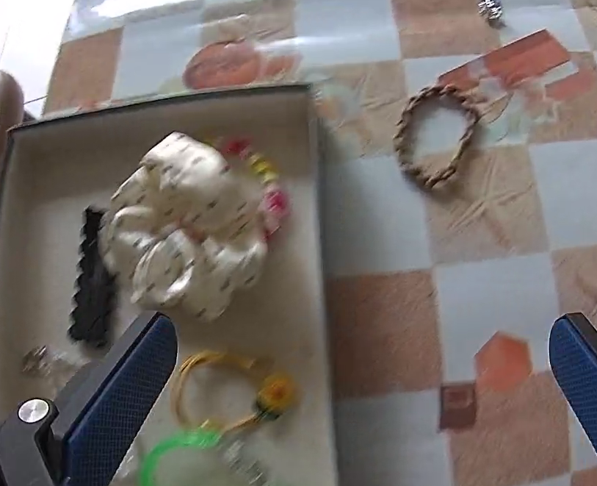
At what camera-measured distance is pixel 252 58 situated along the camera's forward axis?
0.896 feet

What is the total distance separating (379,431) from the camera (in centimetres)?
21.9

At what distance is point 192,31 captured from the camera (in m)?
0.286

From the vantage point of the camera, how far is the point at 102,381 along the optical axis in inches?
3.45

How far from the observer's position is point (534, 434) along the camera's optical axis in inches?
7.98

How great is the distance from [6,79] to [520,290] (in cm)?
63.1

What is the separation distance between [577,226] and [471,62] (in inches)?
4.70

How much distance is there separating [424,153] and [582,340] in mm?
170

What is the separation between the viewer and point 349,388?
0.740 ft

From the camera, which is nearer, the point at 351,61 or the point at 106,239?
the point at 106,239

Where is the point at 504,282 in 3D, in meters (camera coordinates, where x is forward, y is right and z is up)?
(0.221, 0.107, -0.023)

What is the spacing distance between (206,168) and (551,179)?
0.186 metres

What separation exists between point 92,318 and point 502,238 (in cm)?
23.5

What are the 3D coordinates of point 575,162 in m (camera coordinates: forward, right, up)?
(0.225, 0.160, 0.043)

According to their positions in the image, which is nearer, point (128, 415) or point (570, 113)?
point (128, 415)

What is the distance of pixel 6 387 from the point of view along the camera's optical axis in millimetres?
237

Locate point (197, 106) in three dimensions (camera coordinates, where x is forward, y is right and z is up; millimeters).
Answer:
(242, -58, 74)

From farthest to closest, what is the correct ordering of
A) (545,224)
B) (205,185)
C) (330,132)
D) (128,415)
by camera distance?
(330,132)
(545,224)
(205,185)
(128,415)

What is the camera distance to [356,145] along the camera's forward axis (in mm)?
250

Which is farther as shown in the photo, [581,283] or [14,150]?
[14,150]

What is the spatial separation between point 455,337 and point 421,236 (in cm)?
5.7

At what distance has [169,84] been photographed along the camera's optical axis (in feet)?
0.920

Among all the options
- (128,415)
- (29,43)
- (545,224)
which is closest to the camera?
(128,415)
